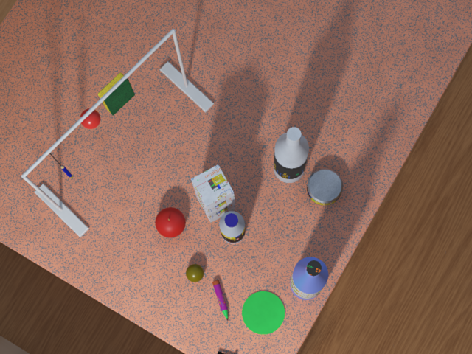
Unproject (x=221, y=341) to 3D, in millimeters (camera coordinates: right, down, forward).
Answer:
(-33, 384, 2085)

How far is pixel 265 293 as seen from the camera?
6.903 feet

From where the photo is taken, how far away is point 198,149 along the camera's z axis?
2.192 meters

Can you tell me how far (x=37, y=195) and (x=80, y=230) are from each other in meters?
0.140

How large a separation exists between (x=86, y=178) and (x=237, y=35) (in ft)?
1.703

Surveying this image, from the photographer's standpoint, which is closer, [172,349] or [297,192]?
[297,192]

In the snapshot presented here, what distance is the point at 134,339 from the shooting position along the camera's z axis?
272.7cm

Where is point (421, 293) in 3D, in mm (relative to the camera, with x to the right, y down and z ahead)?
(567, 355, 2739)

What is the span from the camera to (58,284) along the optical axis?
2771 millimetres

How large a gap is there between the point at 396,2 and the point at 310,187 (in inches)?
21.19

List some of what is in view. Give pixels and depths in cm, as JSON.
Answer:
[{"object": "bottle", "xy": [308, 278], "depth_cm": 187.8}, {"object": "box", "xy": [214, 192], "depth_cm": 195.7}]

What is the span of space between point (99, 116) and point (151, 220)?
1.265 feet

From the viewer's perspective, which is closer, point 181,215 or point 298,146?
point 298,146

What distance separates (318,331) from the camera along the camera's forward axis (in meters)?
2.720

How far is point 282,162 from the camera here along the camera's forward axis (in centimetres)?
199.4

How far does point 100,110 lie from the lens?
2.220 meters

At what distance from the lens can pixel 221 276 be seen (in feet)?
6.954
